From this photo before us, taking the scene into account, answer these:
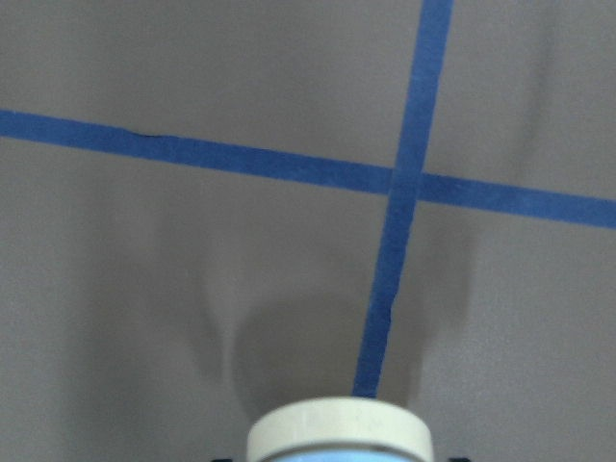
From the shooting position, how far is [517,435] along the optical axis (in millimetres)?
175

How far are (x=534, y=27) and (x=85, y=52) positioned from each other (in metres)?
0.152

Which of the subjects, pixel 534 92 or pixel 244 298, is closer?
pixel 534 92

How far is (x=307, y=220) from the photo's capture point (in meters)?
0.163

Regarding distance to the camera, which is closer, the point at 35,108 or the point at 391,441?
the point at 391,441

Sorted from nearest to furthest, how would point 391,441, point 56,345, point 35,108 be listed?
point 391,441 < point 35,108 < point 56,345

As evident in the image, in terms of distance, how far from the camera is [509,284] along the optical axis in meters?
0.162

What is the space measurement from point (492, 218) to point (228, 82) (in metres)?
0.104

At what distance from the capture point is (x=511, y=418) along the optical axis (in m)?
0.173

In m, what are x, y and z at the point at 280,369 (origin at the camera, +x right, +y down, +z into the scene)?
(-0.011, 0.054, 0.176)

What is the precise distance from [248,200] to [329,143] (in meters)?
0.036

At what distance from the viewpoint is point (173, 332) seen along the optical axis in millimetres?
177

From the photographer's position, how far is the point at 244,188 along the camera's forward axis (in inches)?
6.39

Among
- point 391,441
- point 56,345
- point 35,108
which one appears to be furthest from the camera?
point 56,345

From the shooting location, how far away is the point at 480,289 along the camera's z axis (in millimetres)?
163

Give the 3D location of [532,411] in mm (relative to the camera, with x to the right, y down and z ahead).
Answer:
(87, 69, 172)

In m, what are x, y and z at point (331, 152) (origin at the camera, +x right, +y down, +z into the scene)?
(0.008, -0.028, 0.157)

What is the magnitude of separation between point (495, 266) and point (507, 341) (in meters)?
0.030

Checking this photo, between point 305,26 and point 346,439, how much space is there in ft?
0.432

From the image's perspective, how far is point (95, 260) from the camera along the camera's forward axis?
173mm

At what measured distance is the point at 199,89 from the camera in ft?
0.511

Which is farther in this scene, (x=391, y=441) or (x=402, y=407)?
(x=402, y=407)

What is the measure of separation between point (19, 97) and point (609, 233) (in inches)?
8.50
